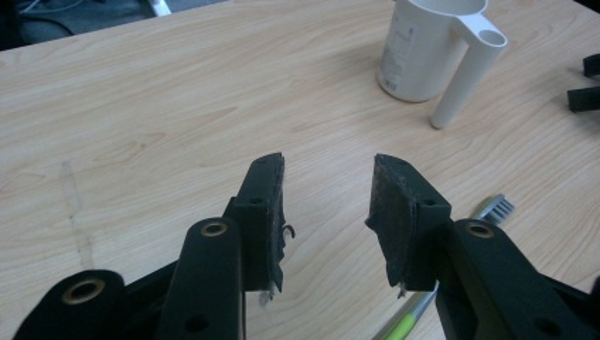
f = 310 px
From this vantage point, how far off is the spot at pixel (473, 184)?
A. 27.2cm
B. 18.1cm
A. 27.2cm
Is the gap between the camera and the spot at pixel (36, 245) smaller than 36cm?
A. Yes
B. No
A. Yes
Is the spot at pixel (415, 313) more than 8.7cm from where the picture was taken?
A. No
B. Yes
B. Yes
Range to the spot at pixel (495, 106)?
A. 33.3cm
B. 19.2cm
A. 33.3cm
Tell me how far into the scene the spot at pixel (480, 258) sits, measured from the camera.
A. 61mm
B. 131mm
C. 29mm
A. 61mm
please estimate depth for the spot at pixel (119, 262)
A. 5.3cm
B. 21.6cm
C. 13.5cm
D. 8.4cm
B. 21.6cm
